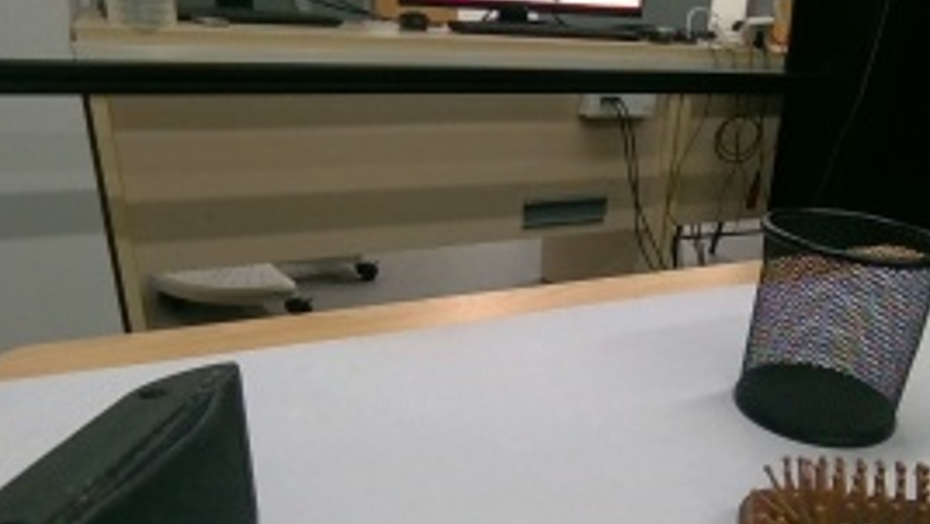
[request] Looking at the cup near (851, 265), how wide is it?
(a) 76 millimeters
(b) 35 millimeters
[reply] (a)
